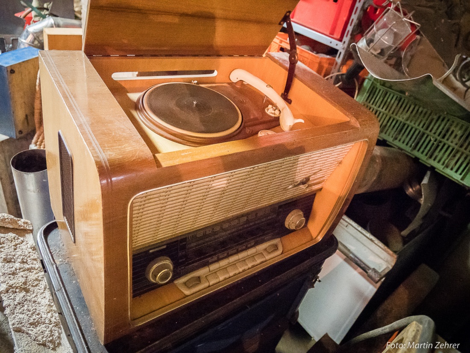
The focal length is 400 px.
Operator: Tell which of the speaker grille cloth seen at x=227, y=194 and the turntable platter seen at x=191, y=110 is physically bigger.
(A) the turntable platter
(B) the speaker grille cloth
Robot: B
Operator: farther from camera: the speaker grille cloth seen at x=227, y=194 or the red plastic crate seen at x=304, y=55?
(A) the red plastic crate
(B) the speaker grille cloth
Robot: A
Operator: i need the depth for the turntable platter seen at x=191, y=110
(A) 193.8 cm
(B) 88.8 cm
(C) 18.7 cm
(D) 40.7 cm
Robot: B
